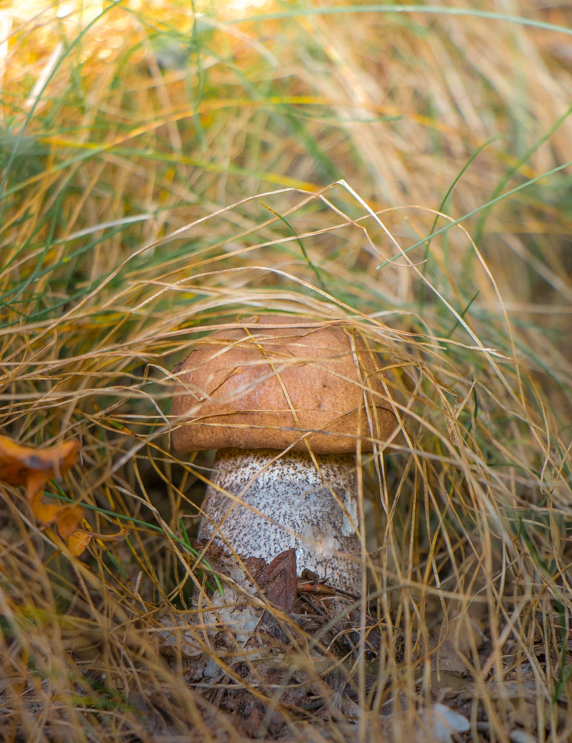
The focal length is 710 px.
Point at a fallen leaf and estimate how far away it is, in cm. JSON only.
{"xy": [281, 581], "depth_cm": 24.6}
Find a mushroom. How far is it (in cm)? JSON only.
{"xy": [284, 437], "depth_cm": 24.5}
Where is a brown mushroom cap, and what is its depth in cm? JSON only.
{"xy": [279, 389], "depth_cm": 24.6}
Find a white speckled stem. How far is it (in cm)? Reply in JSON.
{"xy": [288, 511], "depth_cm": 25.9}
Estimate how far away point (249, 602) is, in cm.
24.2
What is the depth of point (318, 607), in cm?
24.6
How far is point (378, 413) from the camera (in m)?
0.26
